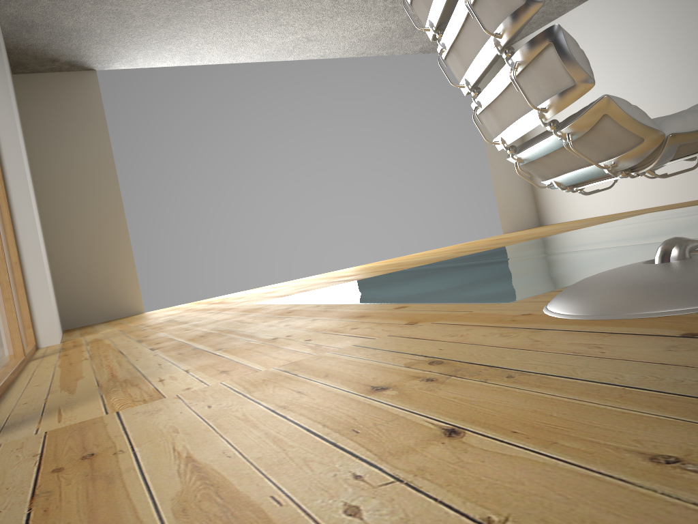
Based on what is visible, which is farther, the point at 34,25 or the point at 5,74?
the point at 34,25

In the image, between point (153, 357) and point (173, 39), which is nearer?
point (153, 357)

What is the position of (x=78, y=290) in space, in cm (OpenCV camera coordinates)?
(-257, 44, 574)

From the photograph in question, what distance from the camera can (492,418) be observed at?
69 cm

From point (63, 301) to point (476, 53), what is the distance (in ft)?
17.7

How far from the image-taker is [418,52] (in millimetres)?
7579

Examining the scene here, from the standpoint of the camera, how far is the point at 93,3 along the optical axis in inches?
182

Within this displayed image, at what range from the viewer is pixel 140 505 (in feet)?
2.11

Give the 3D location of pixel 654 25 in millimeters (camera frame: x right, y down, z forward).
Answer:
(3149, -2251, 6237)

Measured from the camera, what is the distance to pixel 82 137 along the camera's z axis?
5880 mm

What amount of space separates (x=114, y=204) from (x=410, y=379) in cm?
557

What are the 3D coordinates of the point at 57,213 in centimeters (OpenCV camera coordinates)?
(-276, -28, 573)

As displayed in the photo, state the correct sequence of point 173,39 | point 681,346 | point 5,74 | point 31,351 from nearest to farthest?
point 681,346, point 31,351, point 5,74, point 173,39

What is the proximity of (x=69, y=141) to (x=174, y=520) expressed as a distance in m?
5.96

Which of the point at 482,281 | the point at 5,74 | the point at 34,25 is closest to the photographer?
the point at 482,281

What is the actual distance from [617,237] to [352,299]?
58.4 inches

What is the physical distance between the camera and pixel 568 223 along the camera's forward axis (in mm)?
6960

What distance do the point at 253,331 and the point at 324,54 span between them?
17.5 ft

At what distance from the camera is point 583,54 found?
101 cm

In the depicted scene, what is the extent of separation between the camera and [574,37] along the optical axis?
7.14 meters

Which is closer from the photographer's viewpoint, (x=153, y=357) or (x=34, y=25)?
(x=153, y=357)

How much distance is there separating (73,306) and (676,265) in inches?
220

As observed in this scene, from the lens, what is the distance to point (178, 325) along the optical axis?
10.6 ft
